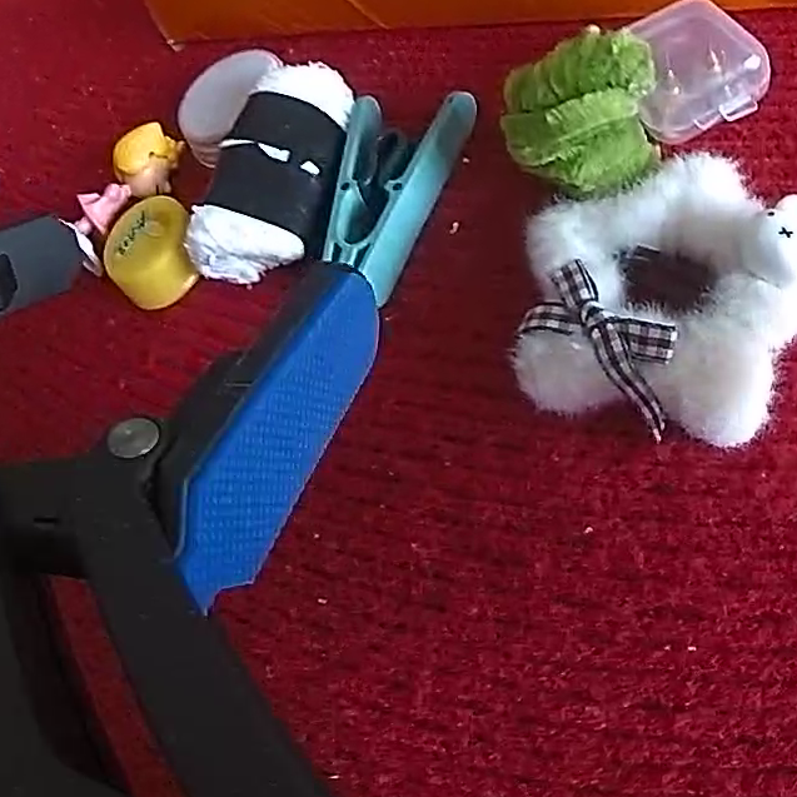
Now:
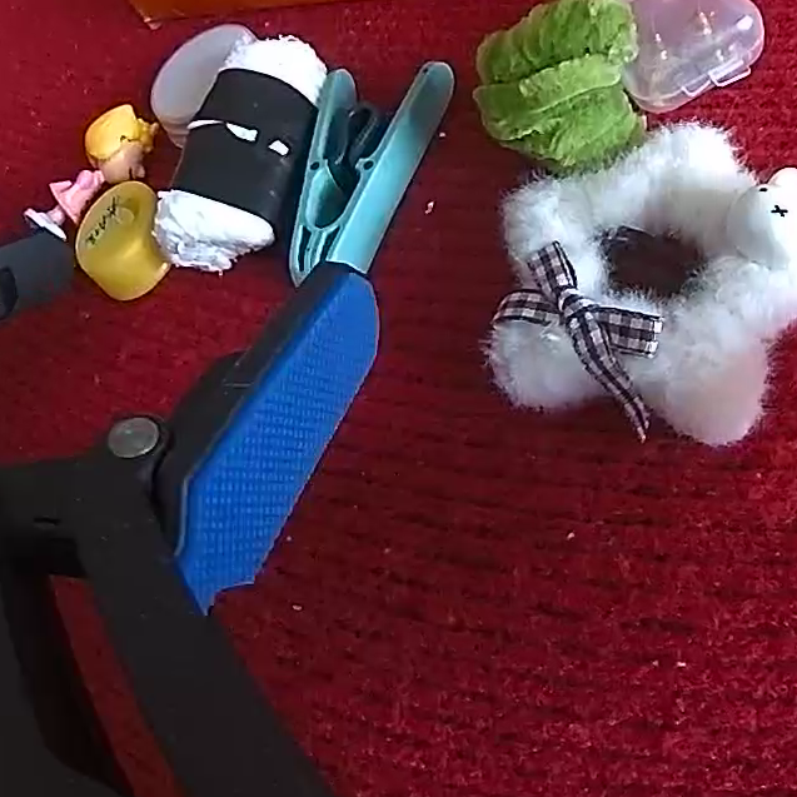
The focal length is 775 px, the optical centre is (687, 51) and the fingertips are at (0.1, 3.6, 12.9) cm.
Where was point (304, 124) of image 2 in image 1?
[334, 147]
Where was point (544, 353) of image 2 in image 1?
[567, 361]
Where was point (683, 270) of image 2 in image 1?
[697, 287]
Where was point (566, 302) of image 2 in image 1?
[588, 314]
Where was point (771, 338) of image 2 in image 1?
[776, 349]
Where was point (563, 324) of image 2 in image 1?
[585, 334]
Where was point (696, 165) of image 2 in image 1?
[708, 191]
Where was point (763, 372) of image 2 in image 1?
[769, 380]
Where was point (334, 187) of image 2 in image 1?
[364, 206]
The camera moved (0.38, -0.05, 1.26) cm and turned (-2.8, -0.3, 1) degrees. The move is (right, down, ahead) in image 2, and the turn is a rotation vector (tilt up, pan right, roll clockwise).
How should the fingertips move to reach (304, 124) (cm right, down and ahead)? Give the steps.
In image 1: (334, 147)
Lens distortion: too large to triangulate
Depth: about 16.5 cm
Right of the camera: about -9.0 cm
Down from the camera: about 1.7 cm
Offset = (right, down, depth) - fingertips = (-9.0, 1.7, 16.5) - (0.1, 3.6, 12.9) = (-9.1, -1.9, 3.6) cm
Between the fingers? no
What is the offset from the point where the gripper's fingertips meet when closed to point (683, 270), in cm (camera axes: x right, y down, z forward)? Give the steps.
In image 1: (697, 287)
Lens distortion: small
Without the rotation = (697, 287) rotated by (2.8, 0.3, -1) degrees = (705, 246)
Parallax in y = 246 - 270 = -24 px
Pixels from centre = 246 - 51 = 195 px
Depth = (focal length * move down - pixels from centre * move ahead) / parallax = (775 * (-0.05) - 195 * 1.26) / (-24) = (-38.75 - 245.7) / (-24) = -284.45 / (-24) = 11.9 cm
Right of the camera = (x - centre x) * depth / focal length = (683 - 687) * 11.9 / 775 = -0.1 cm
Down from the camera = (y - centre y) * depth / focal length = (270 - 51) * 11.9 / 775 = 3.4 cm
Offset = (right, down, depth) - fingertips = (-0.1, 3.4, 11.9) - (0.1, 3.6, 12.9) = (-0.2, -0.2, -1.0) cm
Between the fingers? yes
